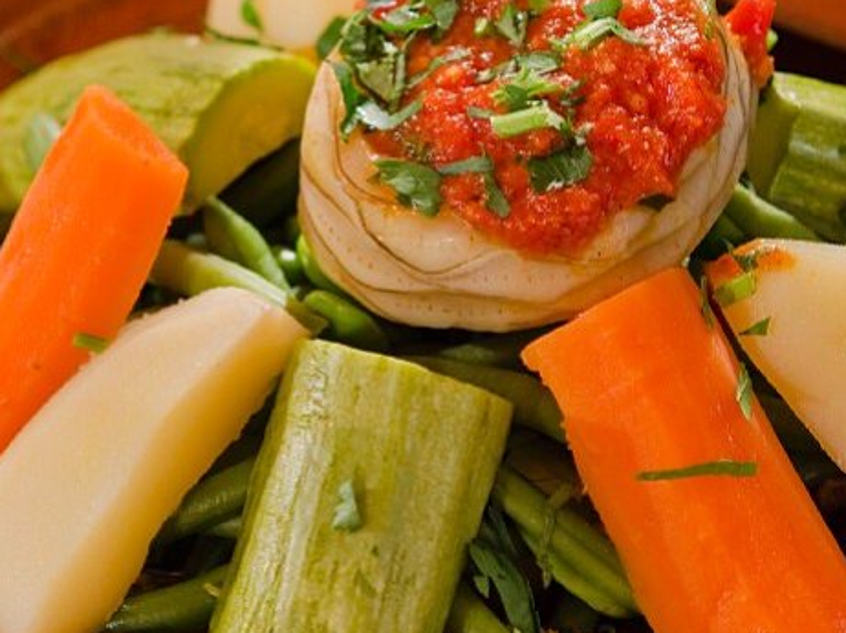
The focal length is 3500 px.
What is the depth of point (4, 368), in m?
0.606
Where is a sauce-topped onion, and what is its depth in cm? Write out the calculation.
Position in the image: (522, 127)
Endpoints: (306, 231), (768, 10)
Size in the image = sqrt((768 - 306)**2 + (231 - 10)**2) = 512 px
Actual size ~ 8.6 cm
Distance from the camera = focal length * actual size / size in the image = 3500 * 8.6 / 512 = 58.8 cm
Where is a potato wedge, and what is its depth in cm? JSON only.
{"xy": [99, 487], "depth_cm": 58.5}
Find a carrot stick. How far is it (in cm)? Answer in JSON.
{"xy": [722, 531], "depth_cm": 56.7}
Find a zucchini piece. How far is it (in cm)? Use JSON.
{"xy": [339, 580], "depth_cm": 56.8}
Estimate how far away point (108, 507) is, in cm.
58.3
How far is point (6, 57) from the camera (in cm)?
70.5
